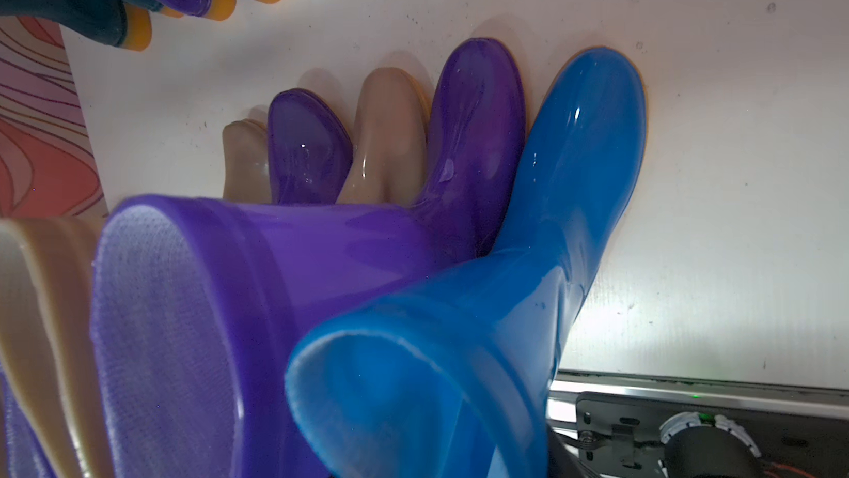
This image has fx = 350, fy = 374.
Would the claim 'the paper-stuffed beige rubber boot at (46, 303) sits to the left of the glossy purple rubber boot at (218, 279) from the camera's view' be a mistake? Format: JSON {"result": "no"}
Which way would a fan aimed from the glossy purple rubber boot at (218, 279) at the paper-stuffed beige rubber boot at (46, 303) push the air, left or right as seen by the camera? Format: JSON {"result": "left"}
